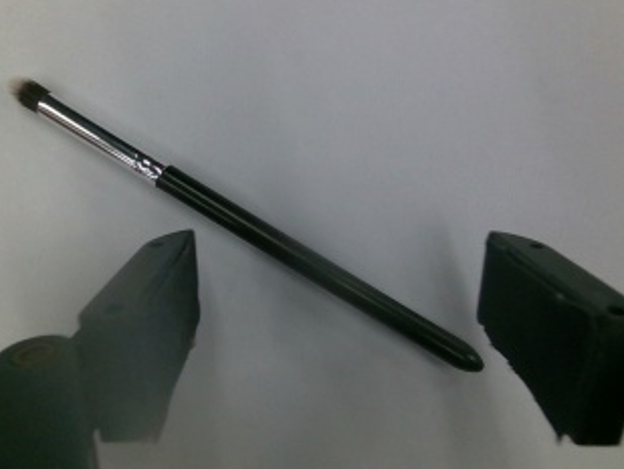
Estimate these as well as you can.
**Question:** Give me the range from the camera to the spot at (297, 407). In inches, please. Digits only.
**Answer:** 5.0

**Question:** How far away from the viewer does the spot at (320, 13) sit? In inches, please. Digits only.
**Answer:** 4.9

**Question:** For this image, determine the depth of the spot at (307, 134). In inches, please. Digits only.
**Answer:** 4.9

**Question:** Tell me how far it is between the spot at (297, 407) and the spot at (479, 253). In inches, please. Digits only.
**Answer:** 2.7

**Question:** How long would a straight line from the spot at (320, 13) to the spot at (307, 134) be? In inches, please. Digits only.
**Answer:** 1.4

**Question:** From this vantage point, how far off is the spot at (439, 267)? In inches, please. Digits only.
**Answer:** 5.0

